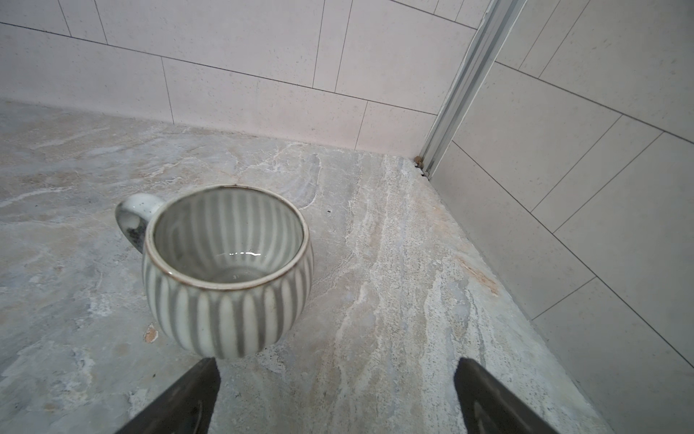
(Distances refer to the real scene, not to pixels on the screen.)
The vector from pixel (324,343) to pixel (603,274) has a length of 29.3 cm.
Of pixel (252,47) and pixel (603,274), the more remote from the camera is pixel (252,47).
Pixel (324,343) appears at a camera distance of 18.7 cm.
